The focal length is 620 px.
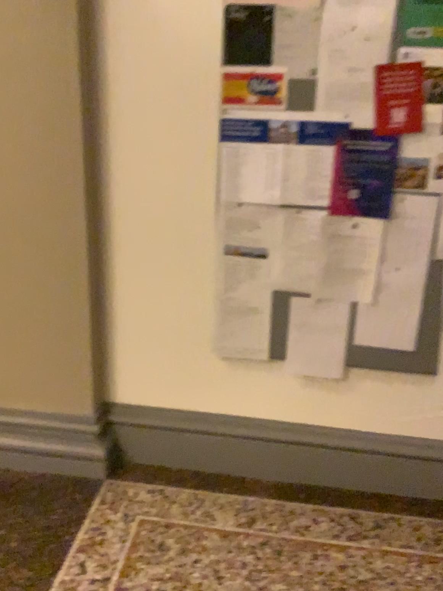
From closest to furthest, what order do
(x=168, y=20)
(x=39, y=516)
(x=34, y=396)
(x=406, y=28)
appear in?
(x=406, y=28)
(x=168, y=20)
(x=39, y=516)
(x=34, y=396)

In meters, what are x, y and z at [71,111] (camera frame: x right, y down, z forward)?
(-0.49, -0.59, 1.99)

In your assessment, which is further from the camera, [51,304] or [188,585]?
[51,304]

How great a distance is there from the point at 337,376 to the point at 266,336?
303mm

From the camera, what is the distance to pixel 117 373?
7.84 ft

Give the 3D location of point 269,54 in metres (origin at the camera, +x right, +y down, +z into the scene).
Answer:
(0.15, -0.75, 1.90)

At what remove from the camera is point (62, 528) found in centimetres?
209

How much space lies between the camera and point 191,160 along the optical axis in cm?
208

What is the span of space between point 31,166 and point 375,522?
1.70 meters

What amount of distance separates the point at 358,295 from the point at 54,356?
1.12 metres

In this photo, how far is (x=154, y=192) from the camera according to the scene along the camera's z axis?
214cm

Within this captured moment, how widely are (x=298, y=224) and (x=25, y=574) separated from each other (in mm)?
1390

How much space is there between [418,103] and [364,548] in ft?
4.69

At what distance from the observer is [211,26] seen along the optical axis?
75.6 inches

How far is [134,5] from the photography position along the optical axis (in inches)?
76.3

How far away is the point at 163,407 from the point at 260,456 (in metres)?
0.42

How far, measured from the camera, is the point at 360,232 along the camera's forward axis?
2042 mm

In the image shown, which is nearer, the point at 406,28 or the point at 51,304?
the point at 406,28

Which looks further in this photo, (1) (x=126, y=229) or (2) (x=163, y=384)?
(2) (x=163, y=384)

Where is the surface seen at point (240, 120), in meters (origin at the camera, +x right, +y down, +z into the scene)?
(0.06, -0.57, 1.99)

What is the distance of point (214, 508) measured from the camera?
7.24 feet

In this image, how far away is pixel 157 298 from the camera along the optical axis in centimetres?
227

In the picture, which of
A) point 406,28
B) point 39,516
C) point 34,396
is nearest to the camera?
point 406,28
